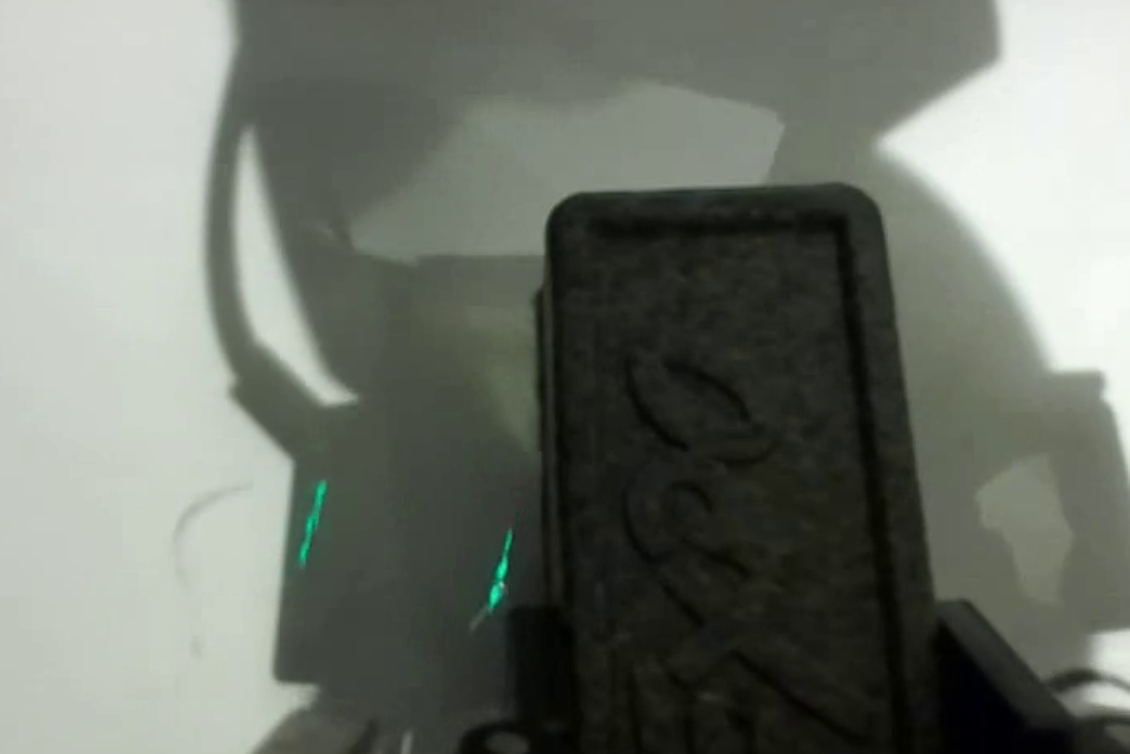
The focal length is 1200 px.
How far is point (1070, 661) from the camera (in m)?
0.21
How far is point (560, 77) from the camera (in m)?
0.25
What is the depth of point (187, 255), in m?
0.23
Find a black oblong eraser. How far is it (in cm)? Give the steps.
Position in the image: (746, 507)
Opposite edges: (550, 586), (925, 543)
Size in pixels = sqrt((925 - 550)^2 + (586 - 543)^2) = 377 px
True size: about 4.8 cm
Depth = focal length * true size / size in pixels = 1200 * 4.8 / 377 = 15.3 cm
